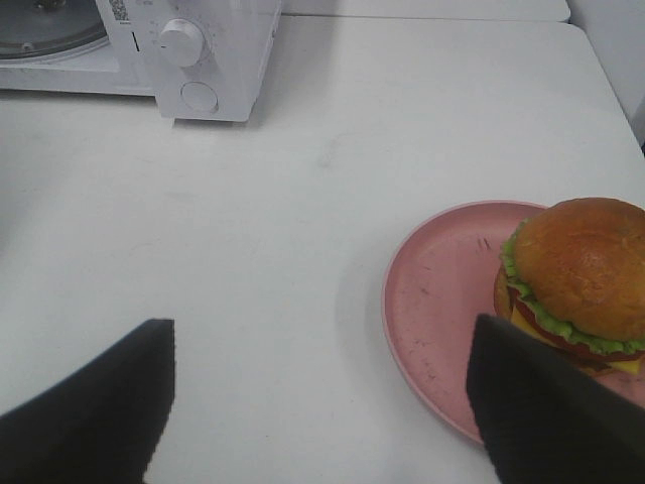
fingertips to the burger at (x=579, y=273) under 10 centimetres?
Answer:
no
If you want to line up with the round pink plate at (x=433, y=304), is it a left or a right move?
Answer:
right
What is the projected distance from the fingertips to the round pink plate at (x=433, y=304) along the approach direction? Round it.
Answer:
24 centimetres
